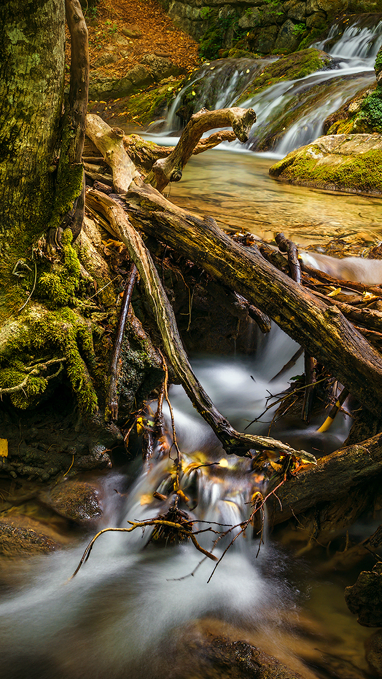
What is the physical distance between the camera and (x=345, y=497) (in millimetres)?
2556

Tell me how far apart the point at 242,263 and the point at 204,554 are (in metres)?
1.78

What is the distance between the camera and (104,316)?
3.00 m

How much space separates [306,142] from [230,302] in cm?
779

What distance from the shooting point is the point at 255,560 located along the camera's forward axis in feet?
8.65

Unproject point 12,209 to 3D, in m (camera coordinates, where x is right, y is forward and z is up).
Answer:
(-1.00, 2.57, 0.73)

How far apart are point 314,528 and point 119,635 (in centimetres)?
115

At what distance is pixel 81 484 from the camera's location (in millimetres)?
2867

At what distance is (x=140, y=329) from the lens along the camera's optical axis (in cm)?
317

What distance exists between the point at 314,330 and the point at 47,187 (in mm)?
1759

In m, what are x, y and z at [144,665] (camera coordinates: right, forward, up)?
(-0.21, 2.12, -1.44)

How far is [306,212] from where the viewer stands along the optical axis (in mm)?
6066

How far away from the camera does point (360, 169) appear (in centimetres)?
773

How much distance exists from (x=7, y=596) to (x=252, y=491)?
4.66 feet

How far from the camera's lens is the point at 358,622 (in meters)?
2.18

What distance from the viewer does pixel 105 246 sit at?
334 cm

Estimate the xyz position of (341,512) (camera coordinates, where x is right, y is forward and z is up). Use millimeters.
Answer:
(819, 2584, -939)

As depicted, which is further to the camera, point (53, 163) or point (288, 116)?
point (288, 116)

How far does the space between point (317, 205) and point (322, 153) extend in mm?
2509

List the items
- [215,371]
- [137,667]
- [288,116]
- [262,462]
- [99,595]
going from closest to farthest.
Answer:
[137,667]
[99,595]
[262,462]
[215,371]
[288,116]

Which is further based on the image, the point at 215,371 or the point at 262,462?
the point at 215,371

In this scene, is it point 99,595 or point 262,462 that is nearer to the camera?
point 99,595

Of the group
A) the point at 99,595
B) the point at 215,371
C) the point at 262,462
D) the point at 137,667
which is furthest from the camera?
the point at 215,371
